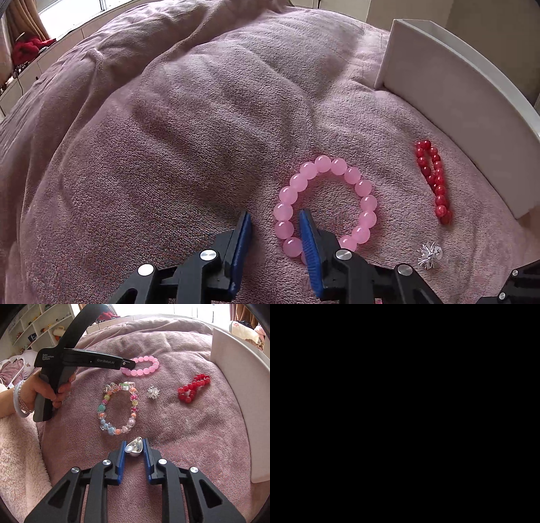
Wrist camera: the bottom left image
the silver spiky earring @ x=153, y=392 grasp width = 2 centimetres.
